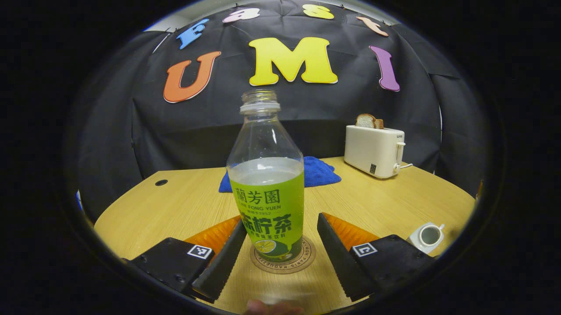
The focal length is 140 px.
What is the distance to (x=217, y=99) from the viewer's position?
438mm

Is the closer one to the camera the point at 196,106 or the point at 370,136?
the point at 370,136

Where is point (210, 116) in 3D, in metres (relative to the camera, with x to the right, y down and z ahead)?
(-0.259, -0.185, 0.451)

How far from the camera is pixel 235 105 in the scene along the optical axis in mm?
451

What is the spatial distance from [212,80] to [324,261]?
66.7cm

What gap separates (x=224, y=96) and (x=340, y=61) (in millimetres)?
502

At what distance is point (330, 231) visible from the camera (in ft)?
0.326

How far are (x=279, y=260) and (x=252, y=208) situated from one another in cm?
9.3

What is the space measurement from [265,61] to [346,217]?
0.609 metres

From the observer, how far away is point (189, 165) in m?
0.496

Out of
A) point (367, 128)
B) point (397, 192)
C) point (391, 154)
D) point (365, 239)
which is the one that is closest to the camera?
point (365, 239)

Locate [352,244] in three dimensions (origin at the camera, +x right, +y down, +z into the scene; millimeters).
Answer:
(54, 71, 76)

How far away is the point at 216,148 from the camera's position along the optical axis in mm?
489

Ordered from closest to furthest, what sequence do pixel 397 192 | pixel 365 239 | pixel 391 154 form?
pixel 365 239 → pixel 397 192 → pixel 391 154

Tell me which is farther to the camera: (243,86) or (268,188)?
(243,86)

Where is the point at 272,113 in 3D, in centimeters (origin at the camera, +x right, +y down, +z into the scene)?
(-0.6, -3.8, 9.4)

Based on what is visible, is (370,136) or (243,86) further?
(243,86)

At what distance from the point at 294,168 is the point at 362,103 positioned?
56.3 centimetres

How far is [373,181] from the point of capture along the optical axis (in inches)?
12.78

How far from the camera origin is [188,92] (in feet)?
1.371

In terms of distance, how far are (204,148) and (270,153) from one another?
0.491 meters

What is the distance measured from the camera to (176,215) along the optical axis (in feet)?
0.678

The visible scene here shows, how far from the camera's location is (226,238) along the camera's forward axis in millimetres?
92
